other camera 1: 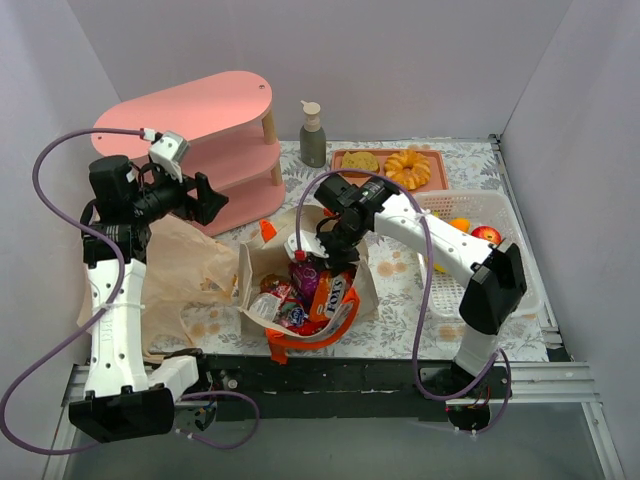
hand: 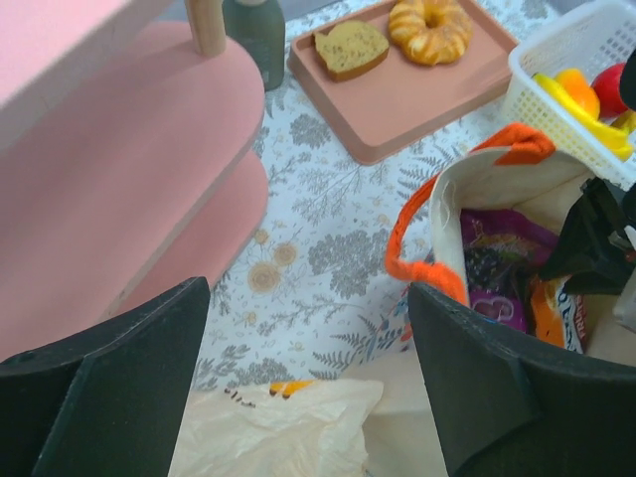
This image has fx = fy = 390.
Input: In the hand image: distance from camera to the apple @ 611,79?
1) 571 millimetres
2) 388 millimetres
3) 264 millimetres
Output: 1
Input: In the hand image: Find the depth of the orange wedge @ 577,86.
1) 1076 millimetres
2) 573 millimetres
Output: 2
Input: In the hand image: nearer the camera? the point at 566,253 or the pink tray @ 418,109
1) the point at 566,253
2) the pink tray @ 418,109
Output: 1
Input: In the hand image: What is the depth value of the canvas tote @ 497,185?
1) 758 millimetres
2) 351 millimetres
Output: 2
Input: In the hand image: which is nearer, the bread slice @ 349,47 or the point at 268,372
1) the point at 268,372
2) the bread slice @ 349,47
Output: 1
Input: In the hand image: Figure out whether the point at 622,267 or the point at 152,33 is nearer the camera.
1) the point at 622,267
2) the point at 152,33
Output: 1
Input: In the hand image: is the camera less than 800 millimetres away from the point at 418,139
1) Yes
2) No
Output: 1
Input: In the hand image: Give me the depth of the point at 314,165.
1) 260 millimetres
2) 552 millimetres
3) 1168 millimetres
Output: 2
